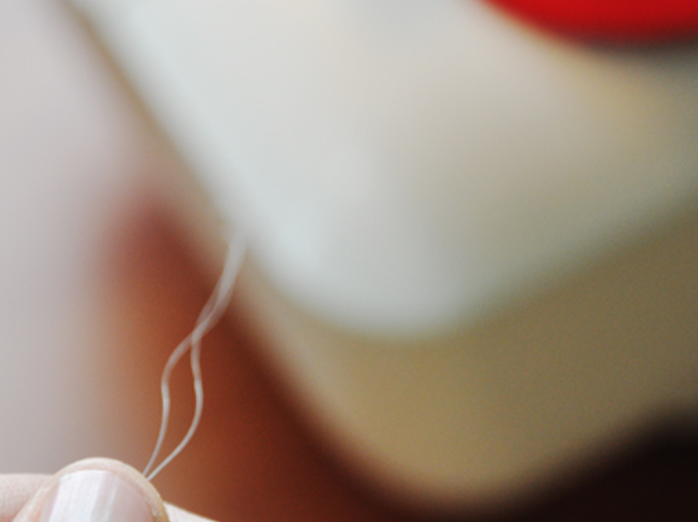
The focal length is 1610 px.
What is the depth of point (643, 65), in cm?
14.6
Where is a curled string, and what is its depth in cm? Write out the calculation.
Pixel: (193, 345)
Edge pixels: (151, 478), (239, 235)
Apparent span = √((239 - 151)² + (478 - 235)²) = 258 px
Real span ≈ 2.8 cm
Distance from the camera = focal length · real span / apparent span = 1610 · 2.8 / 258 = 17.5 cm
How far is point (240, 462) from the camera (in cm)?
18.3
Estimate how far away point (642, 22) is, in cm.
14.8
